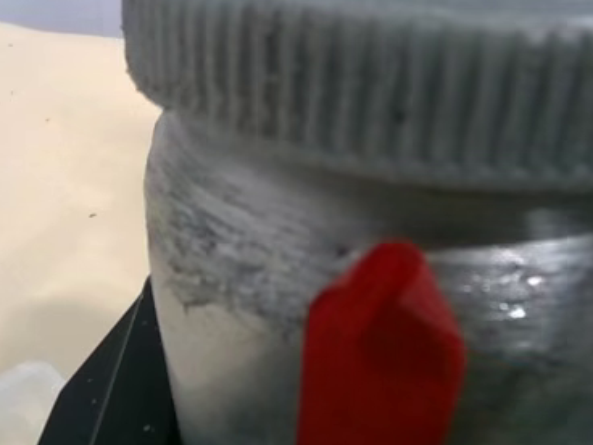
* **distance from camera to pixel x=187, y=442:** 0.061m.
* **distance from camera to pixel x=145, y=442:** 0.060m.
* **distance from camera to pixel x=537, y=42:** 0.047m.
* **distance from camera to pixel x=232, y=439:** 0.058m.
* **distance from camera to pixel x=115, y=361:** 0.068m.
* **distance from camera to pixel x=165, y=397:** 0.064m.
